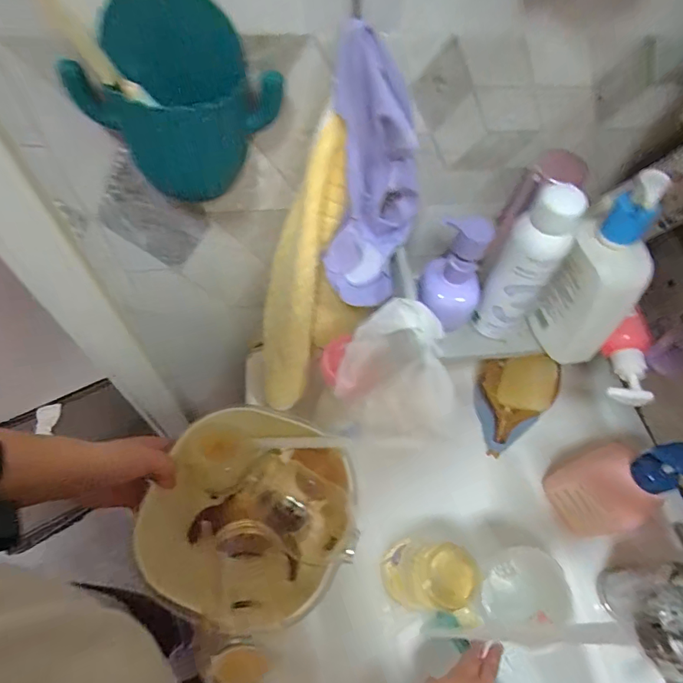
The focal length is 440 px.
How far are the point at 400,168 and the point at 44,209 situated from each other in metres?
0.315

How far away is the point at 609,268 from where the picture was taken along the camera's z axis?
14.39 inches

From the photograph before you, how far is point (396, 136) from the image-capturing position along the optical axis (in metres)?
0.313

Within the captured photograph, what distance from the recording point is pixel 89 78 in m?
0.288

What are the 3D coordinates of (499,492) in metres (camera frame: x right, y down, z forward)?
(0.213, 0.204, 0.589)

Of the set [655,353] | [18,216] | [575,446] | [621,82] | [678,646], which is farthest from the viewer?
[575,446]

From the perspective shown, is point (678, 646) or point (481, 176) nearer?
point (678, 646)

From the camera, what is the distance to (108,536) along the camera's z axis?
0.418 m

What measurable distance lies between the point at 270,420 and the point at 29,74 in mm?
349

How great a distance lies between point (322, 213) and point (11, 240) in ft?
0.985

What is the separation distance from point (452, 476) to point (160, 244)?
479 mm

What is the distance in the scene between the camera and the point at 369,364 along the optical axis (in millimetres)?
422

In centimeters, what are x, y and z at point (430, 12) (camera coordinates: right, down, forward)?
(5.9, -21.7, 28.8)

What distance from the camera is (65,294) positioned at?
482mm

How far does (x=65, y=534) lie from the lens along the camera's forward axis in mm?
401

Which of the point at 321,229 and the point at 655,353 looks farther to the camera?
the point at 655,353

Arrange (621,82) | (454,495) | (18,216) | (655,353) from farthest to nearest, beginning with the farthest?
(454,495) > (655,353) > (18,216) > (621,82)

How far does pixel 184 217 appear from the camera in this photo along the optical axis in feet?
1.338

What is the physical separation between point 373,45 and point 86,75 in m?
0.188

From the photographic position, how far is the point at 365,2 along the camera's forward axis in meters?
0.279

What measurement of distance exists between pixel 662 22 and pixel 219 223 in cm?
37.7

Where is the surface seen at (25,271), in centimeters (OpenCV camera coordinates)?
(-32.4, -7.2, 44.8)

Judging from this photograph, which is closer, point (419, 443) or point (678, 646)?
point (678, 646)
